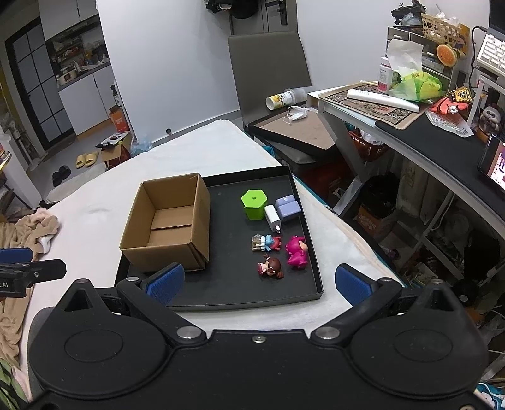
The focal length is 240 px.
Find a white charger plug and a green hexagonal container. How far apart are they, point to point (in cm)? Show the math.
White charger plug: pixel (273, 218), depth: about 49.0 cm
Green hexagonal container: pixel (254, 203), depth: about 50.4 cm
Offset in the image plane: about 5.0 cm
Depth offset = 50.4 - 49.0 = 1.4 cm
Distance = sqrt(offset in the image plane^2 + depth offset^2) = sqrt(5.0^2 + 1.4^2) = 5.2 cm
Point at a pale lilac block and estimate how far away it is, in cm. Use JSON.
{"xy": [287, 206], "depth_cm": 49.8}
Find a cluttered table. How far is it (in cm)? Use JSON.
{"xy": [412, 128], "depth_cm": 35.0}
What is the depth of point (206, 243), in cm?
45.5
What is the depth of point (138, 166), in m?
0.76
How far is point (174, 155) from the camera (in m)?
0.77
